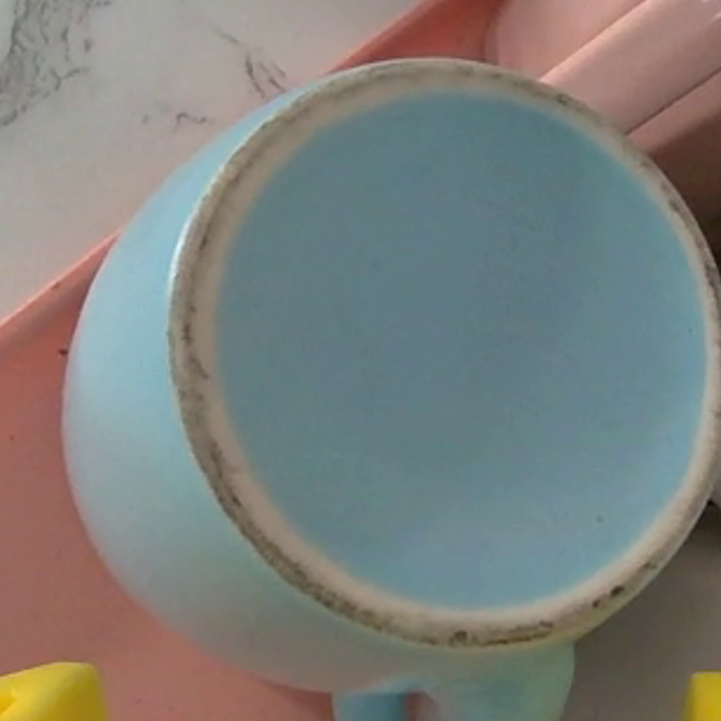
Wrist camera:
What's the depth of the light blue ceramic mug at column 401, row 375 in this frame? A rough figure will do.
0.09 metres
I need the width of the light blue ceramic mug at column 401, row 375. A rough figure will do.
0.07 metres
